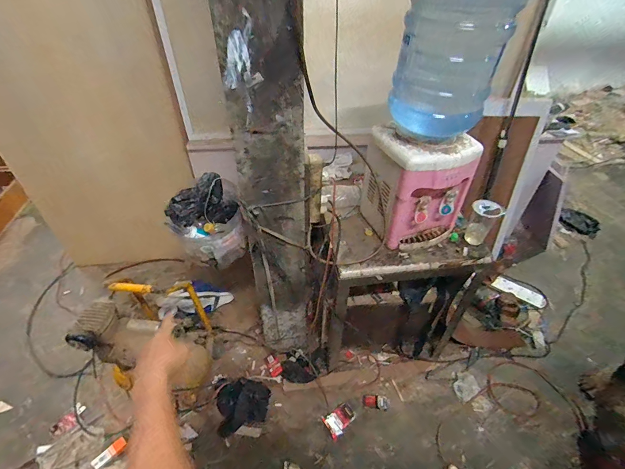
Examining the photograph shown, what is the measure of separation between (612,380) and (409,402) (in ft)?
3.026

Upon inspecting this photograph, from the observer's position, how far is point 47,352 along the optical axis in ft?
4.970

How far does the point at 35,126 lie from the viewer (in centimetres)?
143.0

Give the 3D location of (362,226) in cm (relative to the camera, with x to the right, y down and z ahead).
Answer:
(18.5, -3.0, 118.4)

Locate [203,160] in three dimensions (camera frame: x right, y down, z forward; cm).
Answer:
(-54.3, -37.1, 159.3)

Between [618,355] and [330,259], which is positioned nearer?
[330,259]

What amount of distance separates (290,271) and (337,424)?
0.695 meters

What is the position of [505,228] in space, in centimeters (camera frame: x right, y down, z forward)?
(116.6, -3.3, 192.3)

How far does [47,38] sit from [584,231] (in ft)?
10.071

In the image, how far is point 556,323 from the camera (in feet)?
5.379

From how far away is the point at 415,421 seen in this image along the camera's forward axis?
133.1cm

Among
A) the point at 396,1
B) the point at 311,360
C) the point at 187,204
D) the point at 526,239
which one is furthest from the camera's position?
the point at 526,239

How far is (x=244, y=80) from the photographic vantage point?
2.357ft

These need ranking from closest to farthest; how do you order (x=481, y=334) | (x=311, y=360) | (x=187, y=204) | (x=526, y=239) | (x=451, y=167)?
(x=451, y=167)
(x=187, y=204)
(x=311, y=360)
(x=481, y=334)
(x=526, y=239)

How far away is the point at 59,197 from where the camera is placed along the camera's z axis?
65.78 inches

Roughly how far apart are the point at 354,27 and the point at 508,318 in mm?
1562

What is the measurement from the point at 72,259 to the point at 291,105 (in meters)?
1.834

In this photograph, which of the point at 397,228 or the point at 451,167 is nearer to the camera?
the point at 451,167

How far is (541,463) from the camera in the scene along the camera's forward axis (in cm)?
122.8

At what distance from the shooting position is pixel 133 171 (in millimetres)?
1657

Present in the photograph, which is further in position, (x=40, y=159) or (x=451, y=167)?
(x=40, y=159)

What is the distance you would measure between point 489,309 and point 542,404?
44.7 centimetres

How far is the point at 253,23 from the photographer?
0.650 metres
